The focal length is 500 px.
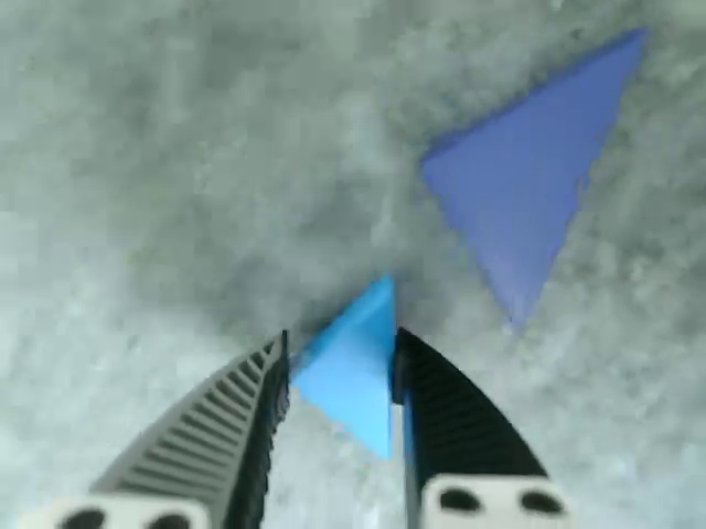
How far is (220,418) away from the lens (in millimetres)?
91

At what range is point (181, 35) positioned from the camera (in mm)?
105

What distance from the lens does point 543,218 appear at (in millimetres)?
124

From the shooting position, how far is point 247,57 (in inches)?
4.26

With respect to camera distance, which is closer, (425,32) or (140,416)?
(425,32)

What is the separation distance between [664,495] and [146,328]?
0.653 feet

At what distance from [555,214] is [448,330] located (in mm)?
43

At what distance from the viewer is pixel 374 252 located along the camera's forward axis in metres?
0.130

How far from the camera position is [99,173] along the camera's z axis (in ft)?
0.376

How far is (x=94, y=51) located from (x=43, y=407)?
97 millimetres

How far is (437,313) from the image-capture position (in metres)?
0.140

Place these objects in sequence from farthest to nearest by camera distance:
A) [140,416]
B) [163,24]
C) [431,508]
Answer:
[140,416] → [163,24] → [431,508]

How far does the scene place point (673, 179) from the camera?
12.6 cm

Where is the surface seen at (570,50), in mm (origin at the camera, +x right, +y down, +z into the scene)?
(52, -47, 113)

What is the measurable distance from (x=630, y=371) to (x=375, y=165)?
4.21 inches

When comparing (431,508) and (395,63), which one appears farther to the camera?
(395,63)

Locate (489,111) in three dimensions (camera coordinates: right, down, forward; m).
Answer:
(0.034, -0.034, 0.117)

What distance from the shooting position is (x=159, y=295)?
13.0 centimetres

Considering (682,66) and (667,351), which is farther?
(667,351)

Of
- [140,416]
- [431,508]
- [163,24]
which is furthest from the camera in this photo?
[140,416]

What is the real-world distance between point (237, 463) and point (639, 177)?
11.3 cm

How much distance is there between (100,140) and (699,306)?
16.7 cm

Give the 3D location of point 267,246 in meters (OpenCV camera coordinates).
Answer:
(-0.019, -0.003, 0.127)
